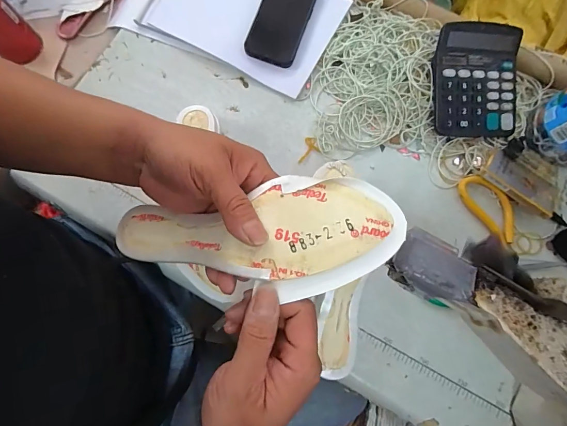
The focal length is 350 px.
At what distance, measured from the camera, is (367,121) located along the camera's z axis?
0.490 meters

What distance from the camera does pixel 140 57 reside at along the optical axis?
0.522 m

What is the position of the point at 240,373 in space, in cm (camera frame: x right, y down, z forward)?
(-2.8, 10.7, 23.0)

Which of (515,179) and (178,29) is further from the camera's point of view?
(178,29)

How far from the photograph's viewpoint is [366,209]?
26.5 cm

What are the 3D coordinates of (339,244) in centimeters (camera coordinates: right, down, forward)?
(4.2, 2.3, 25.7)

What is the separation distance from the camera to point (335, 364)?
378 mm

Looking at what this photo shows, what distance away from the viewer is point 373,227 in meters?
0.261

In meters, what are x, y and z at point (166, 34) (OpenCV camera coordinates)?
(-0.177, -0.269, 0.520)

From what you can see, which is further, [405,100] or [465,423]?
[405,100]

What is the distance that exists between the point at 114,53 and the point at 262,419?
1.761 ft

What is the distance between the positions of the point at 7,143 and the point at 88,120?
0.267ft

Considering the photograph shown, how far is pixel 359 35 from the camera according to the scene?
0.506m

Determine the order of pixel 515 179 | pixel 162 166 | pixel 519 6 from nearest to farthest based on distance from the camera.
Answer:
pixel 162 166 < pixel 515 179 < pixel 519 6

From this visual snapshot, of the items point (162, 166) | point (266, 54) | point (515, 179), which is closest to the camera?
point (162, 166)

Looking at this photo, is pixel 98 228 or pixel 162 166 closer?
pixel 162 166

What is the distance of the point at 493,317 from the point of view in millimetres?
268

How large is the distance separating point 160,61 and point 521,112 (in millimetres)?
527

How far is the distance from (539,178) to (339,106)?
0.282m

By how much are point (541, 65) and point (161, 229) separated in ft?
1.817

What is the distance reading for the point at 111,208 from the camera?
1.547 ft

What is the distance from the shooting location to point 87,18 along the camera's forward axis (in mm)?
546

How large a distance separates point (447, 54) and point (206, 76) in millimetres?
336
